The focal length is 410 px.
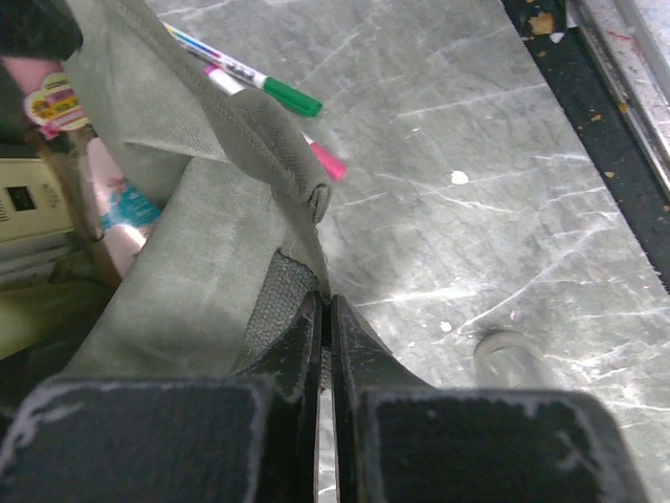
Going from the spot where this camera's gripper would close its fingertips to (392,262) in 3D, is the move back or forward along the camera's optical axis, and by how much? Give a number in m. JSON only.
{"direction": "forward", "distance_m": 0.147}

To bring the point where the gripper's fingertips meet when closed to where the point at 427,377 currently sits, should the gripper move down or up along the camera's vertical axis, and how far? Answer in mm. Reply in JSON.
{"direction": "down", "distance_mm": 75}

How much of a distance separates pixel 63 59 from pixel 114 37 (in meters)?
0.020

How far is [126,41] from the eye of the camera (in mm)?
149

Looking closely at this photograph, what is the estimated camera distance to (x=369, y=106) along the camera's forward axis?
27.6cm

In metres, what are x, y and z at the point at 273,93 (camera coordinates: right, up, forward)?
(-0.041, 0.110, 0.282)

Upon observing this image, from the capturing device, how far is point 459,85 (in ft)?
0.857

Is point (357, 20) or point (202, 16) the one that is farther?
point (202, 16)

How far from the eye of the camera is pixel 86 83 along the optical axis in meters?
0.163

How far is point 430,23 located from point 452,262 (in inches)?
6.13

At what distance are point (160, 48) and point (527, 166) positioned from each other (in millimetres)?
221

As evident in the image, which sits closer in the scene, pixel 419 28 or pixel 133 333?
pixel 133 333

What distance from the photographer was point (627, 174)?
263 millimetres

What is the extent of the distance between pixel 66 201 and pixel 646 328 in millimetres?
392

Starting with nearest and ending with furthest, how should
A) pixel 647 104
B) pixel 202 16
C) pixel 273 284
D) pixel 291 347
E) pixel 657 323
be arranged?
pixel 291 347
pixel 273 284
pixel 647 104
pixel 657 323
pixel 202 16

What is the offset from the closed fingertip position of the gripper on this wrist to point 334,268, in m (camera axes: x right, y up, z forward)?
(-0.001, 0.008, 0.158)

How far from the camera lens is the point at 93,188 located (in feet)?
0.836

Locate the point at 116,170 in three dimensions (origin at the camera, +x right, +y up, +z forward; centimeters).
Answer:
(-13.3, 5.2, 25.0)

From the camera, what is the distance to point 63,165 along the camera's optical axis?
255 millimetres

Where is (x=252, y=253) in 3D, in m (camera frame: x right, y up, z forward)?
(-0.030, 0.000, 0.154)

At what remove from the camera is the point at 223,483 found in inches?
1.15

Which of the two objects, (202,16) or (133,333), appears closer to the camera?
(133,333)

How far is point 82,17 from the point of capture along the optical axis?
5.85 inches

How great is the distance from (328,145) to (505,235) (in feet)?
0.445

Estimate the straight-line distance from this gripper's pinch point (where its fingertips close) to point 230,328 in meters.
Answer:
0.045

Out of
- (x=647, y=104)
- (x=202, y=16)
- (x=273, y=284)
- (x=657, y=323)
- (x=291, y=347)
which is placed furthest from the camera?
(x=202, y=16)

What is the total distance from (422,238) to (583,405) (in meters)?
0.259
